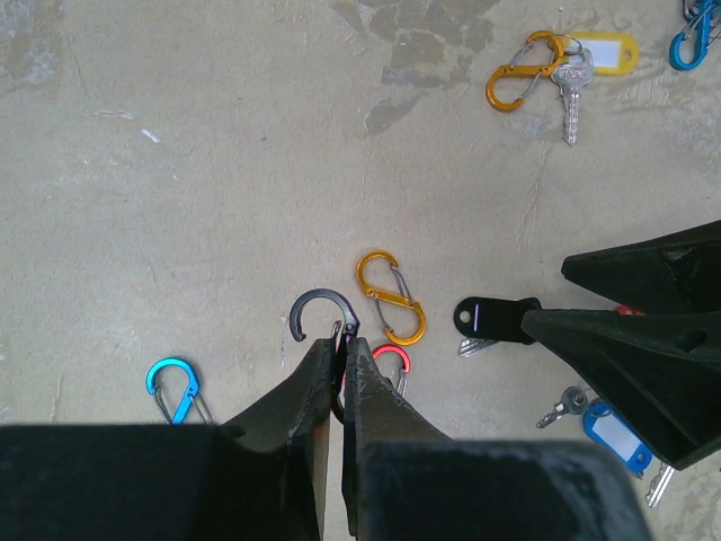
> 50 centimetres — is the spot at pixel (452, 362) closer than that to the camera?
yes
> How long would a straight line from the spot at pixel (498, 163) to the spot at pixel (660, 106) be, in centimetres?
10.9 centimetres
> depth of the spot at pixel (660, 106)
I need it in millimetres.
253 millimetres
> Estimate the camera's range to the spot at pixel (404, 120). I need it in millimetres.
229 millimetres
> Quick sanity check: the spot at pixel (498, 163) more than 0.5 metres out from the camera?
no
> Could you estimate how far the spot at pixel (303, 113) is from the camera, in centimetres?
22.1 centimetres
